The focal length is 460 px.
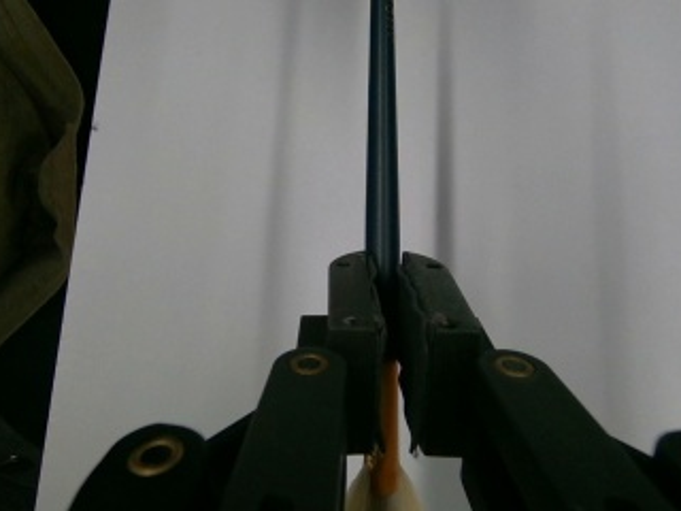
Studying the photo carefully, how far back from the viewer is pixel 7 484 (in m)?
0.293

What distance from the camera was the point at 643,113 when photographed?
20.6cm

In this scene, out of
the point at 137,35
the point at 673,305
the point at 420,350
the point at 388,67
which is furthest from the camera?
the point at 137,35

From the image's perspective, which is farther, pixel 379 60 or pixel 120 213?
pixel 120 213

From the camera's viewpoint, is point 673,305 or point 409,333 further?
point 673,305

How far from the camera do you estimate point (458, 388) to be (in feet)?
0.244

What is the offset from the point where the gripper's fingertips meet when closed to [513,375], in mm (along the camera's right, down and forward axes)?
(17, 11, -46)

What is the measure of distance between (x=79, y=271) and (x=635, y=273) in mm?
232

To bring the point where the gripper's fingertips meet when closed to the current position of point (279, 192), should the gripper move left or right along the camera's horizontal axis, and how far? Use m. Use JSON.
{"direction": "left", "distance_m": 0.034}

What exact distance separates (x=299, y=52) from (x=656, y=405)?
21.2 centimetres

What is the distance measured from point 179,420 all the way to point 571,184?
0.623 ft

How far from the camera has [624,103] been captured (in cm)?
20.7

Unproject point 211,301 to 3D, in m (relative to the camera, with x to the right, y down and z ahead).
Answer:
(-0.053, 0.019, 0.190)

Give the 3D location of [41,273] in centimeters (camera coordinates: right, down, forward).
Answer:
(-18.9, 1.1, 28.9)

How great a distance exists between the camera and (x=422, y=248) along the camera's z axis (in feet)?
0.637

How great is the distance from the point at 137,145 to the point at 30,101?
16.0 cm

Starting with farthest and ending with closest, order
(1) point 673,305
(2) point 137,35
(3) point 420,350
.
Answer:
1. (2) point 137,35
2. (1) point 673,305
3. (3) point 420,350

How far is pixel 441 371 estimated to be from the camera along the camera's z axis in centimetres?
7.4

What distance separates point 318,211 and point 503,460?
146mm

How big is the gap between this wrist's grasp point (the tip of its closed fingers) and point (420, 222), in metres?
0.090

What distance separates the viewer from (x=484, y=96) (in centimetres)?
20.8

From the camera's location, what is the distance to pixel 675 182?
0.656ft

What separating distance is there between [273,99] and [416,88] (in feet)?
0.212

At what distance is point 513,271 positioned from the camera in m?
0.192

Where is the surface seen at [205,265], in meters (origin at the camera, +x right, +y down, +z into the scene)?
(-0.057, 0.004, 0.193)

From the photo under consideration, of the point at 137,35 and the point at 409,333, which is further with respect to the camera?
the point at 137,35

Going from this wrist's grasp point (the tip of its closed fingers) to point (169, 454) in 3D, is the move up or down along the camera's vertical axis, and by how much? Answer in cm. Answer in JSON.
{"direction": "down", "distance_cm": 1.7}
